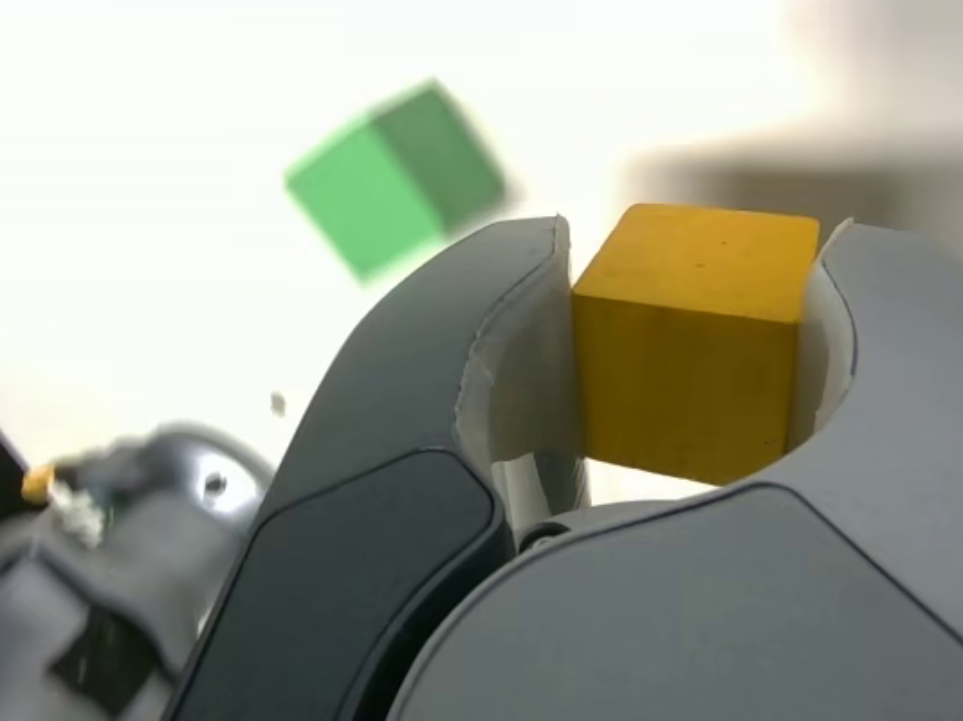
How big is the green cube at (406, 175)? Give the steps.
True size ~ 5.4 cm
Edge pixels: (321, 231), (471, 133)
Size in pixels = sqrt((471 - 321)**2 + (231 - 133)**2) = 179 px
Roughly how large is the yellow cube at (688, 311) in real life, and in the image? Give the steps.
True size ~ 4.8 cm
Edge pixels: (663, 473), (704, 208)
Size in pixels = sqrt((704 - 663)**2 + (473 - 208)**2) = 268 px
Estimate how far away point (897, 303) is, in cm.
8.3
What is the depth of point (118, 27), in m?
0.245
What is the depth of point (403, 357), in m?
0.088
